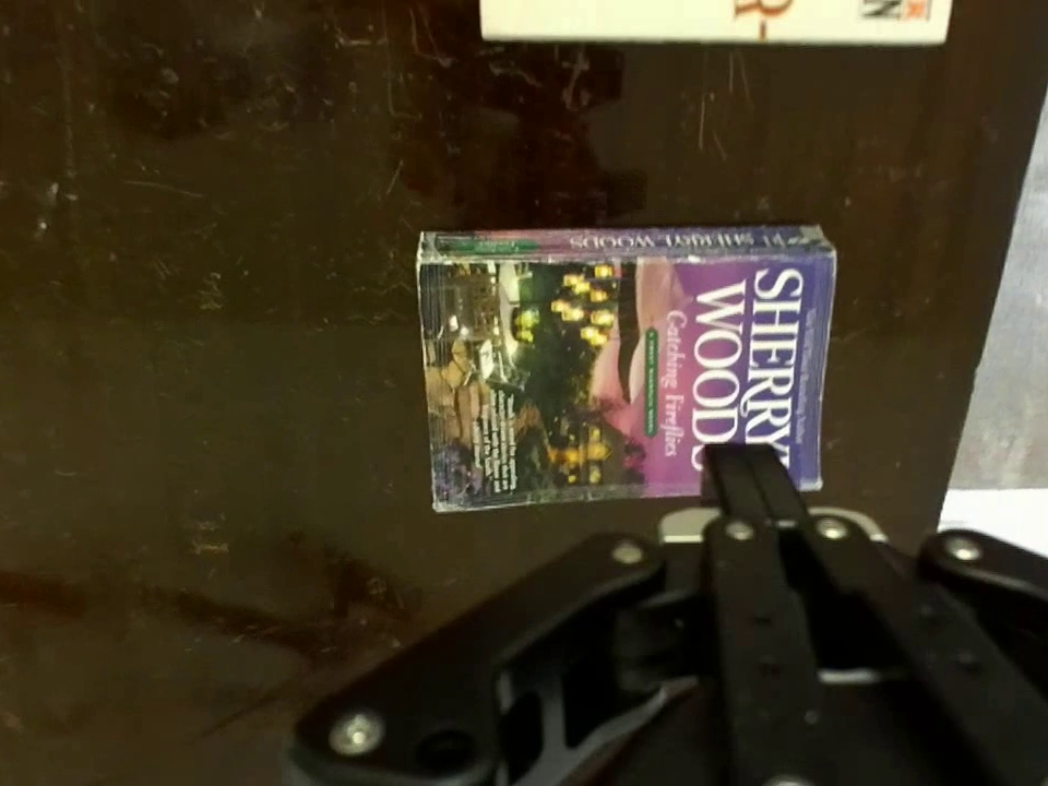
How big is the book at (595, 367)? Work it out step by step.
Actual size ≈ 17.2 cm
Endpoints: (425, 372), (825, 362)
Apparent size = √((825 − 425)² + (372 − 362)²) = 400 px
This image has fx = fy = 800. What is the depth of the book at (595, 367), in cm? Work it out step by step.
Depth = focal length × actual size / apparent size = 800 × 17.2 / 400 = 34.4 cm
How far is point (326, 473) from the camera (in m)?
0.373
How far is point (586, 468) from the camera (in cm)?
36.4
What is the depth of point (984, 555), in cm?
11.8
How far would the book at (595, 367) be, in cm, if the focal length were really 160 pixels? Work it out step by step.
Depth = focal length × actual size / apparent size = 160 × 17.2 / 400 = 6.9 cm
